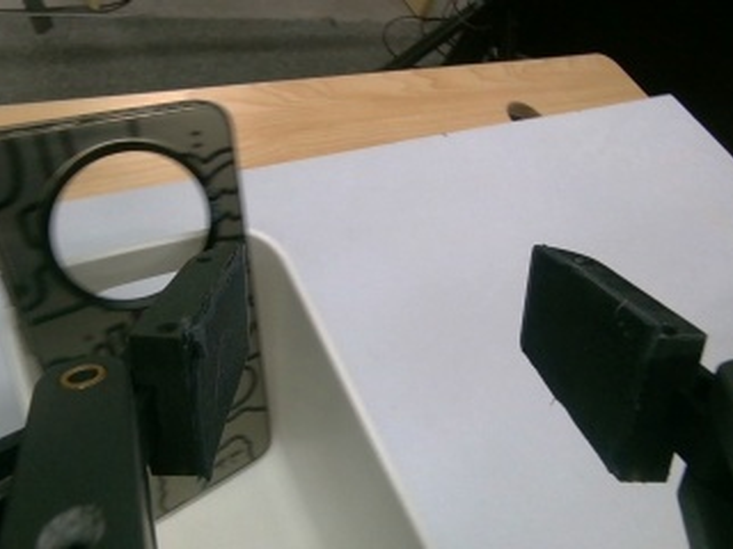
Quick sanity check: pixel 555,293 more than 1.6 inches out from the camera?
yes
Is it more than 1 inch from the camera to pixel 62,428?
yes
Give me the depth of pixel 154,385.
2.7 inches
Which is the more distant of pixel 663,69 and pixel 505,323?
pixel 663,69
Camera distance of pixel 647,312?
3.0 inches
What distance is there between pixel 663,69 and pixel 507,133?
38.5 inches
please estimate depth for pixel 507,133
18.8 inches
